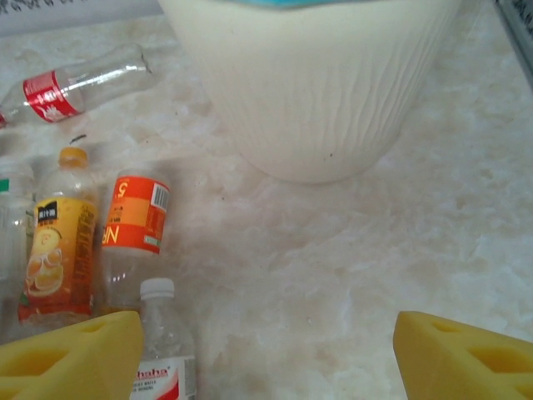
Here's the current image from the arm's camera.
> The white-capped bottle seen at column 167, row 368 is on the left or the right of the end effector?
Left.
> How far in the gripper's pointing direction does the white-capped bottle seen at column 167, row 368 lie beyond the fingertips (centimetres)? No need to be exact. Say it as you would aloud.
Eleven centimetres.
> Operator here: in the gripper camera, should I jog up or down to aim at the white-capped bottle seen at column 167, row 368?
Down.
